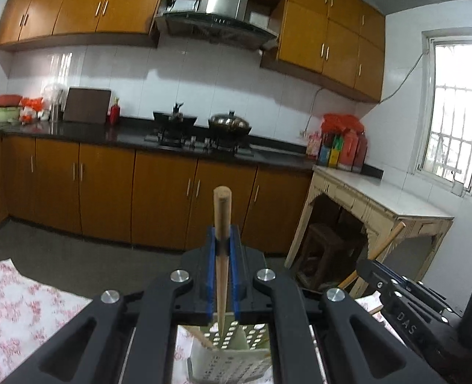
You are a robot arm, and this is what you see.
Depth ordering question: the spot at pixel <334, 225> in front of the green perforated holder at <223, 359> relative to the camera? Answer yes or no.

no

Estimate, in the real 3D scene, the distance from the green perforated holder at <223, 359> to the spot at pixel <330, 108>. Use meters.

2.26 m

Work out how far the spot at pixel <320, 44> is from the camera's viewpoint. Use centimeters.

140 cm

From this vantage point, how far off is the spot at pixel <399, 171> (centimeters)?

151 cm

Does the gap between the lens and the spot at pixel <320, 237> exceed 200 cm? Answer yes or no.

no

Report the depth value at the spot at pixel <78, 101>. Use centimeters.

143 cm

